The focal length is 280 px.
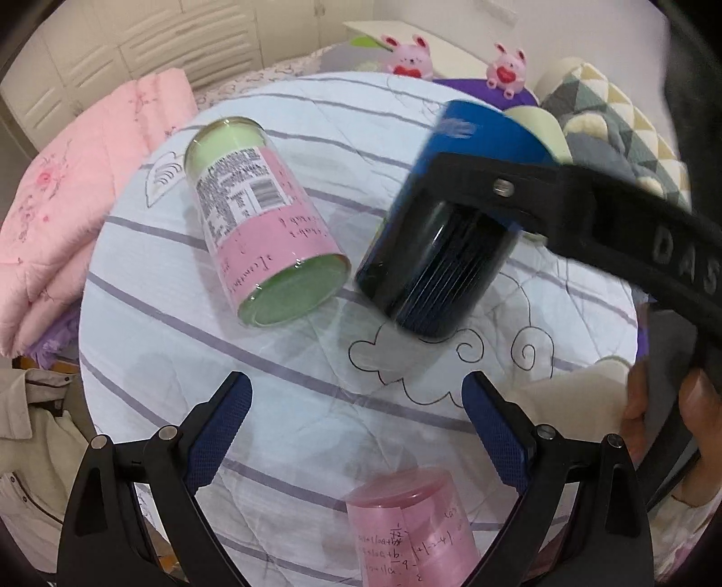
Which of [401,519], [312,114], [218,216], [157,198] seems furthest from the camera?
[312,114]

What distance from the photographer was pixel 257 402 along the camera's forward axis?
0.151 meters

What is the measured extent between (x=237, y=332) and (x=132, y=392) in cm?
9.8

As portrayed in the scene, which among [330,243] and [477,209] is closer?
[477,209]

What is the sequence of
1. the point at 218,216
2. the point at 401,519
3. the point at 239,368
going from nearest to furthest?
the point at 401,519
the point at 218,216
the point at 239,368

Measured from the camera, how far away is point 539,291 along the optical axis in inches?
7.25

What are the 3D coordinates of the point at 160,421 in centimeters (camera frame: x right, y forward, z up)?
(-13.0, 13.9, -8.3)

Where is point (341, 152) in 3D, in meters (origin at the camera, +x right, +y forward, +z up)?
(-0.011, 0.217, 0.125)

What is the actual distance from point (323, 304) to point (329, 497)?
121 millimetres

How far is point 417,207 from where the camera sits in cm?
11.5

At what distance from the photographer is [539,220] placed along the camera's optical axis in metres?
0.065

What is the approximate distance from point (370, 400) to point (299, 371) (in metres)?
0.045

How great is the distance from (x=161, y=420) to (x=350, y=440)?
0.127 m

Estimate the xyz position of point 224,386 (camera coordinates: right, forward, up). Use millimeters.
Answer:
(-52, 98, -35)

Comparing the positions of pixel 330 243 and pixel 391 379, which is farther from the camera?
pixel 391 379

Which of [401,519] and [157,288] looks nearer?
[401,519]

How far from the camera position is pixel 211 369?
6.09 inches

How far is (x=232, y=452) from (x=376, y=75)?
418mm

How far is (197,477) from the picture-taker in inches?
2.49

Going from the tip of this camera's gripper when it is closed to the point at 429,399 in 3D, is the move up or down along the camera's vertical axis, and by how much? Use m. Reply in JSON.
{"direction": "down", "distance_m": 0.027}

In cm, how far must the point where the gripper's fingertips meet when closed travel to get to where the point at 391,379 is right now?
3.9

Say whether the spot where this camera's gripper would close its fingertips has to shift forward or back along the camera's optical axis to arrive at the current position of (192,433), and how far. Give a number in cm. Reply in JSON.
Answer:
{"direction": "back", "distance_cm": 6.0}

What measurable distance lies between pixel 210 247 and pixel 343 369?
0.102 meters

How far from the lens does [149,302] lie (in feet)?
0.542

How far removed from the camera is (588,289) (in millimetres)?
187

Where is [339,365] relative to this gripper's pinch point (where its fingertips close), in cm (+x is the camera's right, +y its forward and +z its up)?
(-0.9, 3.1, -0.5)

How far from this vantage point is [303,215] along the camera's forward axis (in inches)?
5.10
